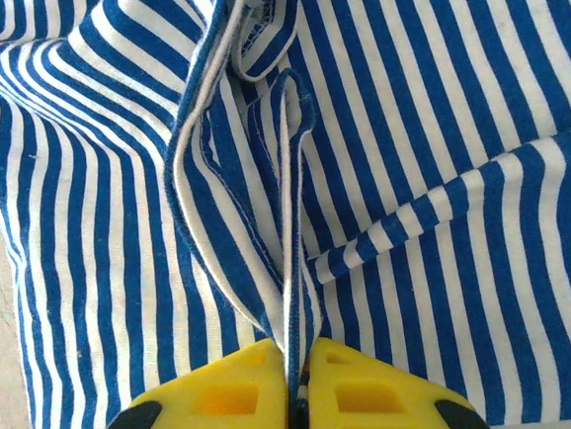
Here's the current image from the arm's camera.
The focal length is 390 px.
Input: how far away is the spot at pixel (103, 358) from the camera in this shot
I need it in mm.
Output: 136
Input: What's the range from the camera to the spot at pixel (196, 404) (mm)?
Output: 67
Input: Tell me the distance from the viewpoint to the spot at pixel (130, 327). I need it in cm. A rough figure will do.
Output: 14
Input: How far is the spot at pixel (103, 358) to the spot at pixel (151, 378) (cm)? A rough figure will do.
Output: 2
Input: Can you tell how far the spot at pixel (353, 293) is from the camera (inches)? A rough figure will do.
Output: 5
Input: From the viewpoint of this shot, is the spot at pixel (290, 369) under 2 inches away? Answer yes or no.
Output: no
